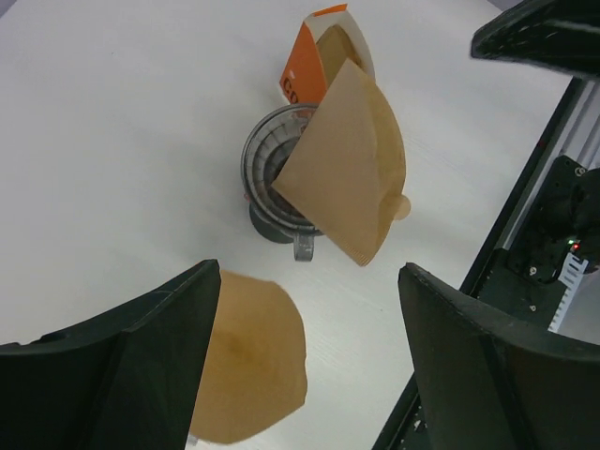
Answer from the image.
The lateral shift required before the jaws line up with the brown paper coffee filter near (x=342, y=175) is 2.4 cm to the right.
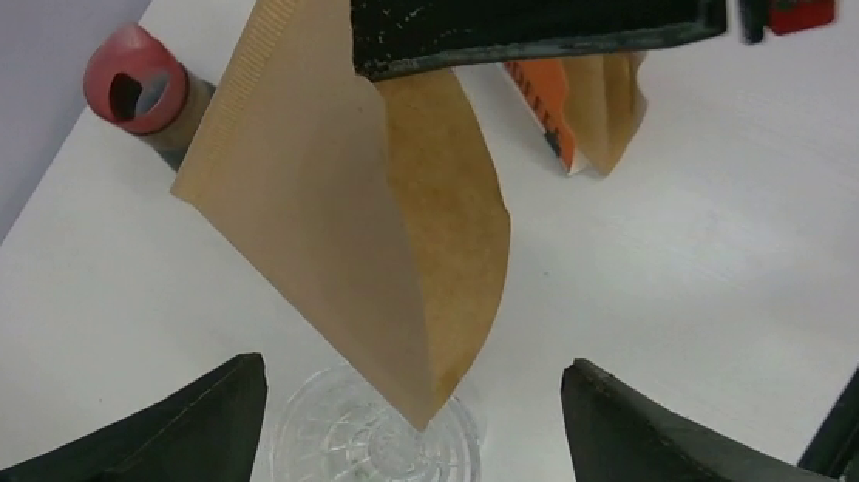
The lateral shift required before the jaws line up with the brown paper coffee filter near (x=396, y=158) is 0.4 cm to the left.
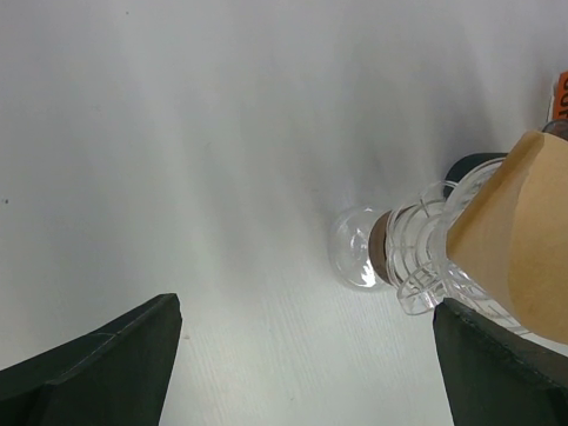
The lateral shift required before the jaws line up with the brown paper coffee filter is 12.0 cm to the right.
